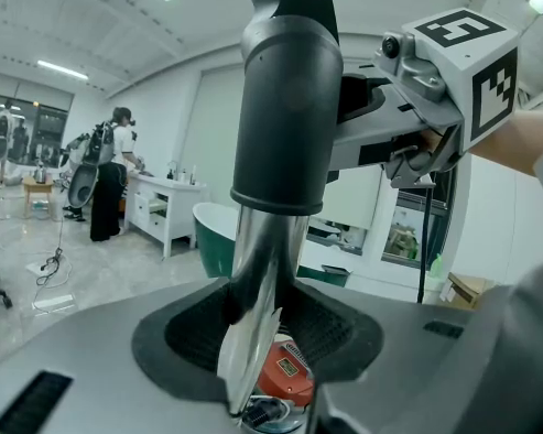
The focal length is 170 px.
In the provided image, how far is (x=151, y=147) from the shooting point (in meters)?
2.172

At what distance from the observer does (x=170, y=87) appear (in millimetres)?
1992

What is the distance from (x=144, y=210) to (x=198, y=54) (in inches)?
93.39

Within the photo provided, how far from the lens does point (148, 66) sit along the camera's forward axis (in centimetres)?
196.1

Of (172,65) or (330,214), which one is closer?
(330,214)

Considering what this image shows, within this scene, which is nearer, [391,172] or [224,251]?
[391,172]

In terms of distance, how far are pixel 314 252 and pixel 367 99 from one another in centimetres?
119.5

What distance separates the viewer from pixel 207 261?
3.575 feet

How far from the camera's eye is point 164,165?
81.71 inches

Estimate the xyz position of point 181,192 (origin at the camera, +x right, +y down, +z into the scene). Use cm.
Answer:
(-90.8, -23.7, 151.9)

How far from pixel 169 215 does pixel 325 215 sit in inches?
61.39

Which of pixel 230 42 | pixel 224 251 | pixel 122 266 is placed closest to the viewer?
pixel 224 251

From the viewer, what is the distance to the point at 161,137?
2084 mm

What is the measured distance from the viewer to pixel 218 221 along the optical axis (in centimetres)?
136.7

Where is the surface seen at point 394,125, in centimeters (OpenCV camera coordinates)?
(7.5, -5.2, 7.9)

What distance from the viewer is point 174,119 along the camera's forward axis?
6.489 ft

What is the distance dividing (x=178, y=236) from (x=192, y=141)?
1.376 meters
